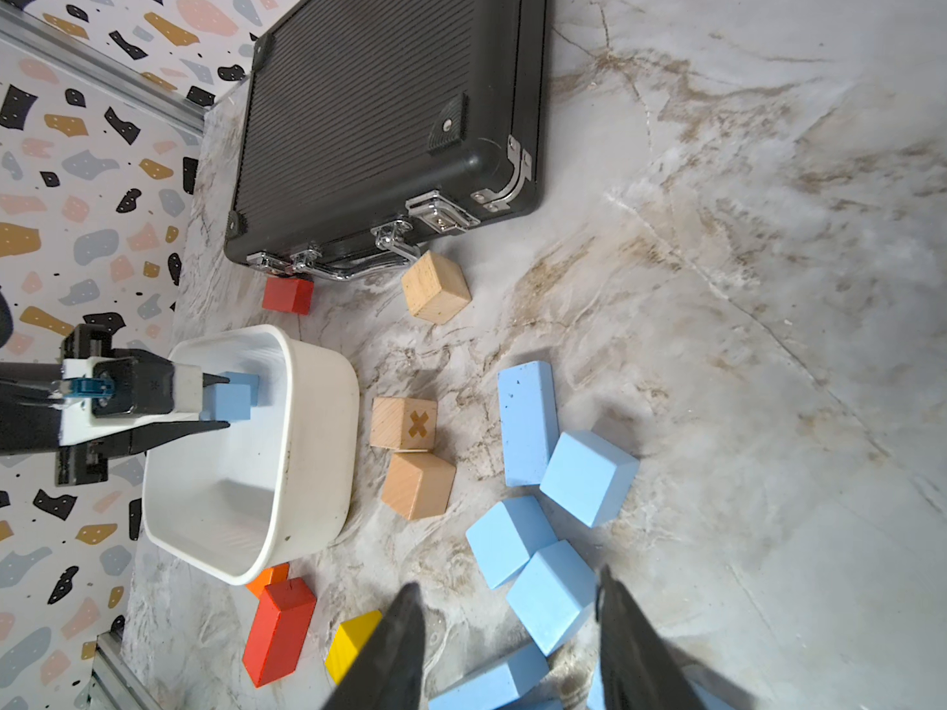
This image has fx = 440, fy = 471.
If I exchange the positions of the yellow cube at (351,630) and the blue block at (528,399), which way does the yellow cube at (351,630) travel in this photo, right or left?

right

The red block at (286,600) would linger in the frame longest under a pan in which direction, left or right?

left

If you push the red block at (286,600) toward the centre of the photo, on which side of it are you, right or left?

left

Is the left half of the image free of the part of the white bin at (247,487)?

no

After spinning the image a full circle, would the white bin at (247,487) lie right or left of centre?

left

